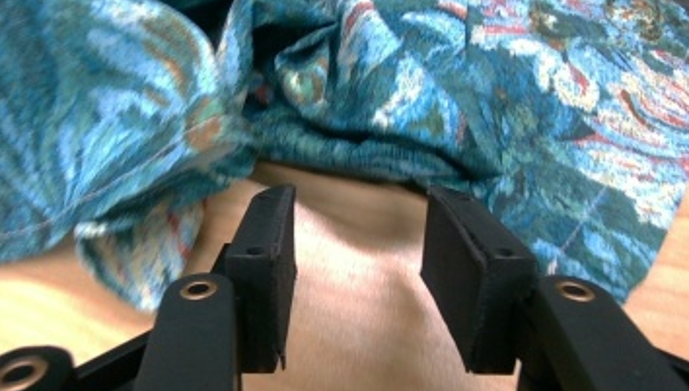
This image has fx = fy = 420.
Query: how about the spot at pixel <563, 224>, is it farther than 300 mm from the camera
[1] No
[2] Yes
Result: 1
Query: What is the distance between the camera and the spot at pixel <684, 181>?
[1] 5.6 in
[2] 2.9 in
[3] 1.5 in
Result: 1
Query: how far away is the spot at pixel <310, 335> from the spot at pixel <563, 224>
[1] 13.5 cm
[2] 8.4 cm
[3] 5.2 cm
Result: 2
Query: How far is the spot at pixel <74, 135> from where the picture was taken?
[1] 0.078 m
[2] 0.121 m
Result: 2
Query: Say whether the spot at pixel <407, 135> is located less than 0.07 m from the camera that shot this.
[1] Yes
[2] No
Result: 2
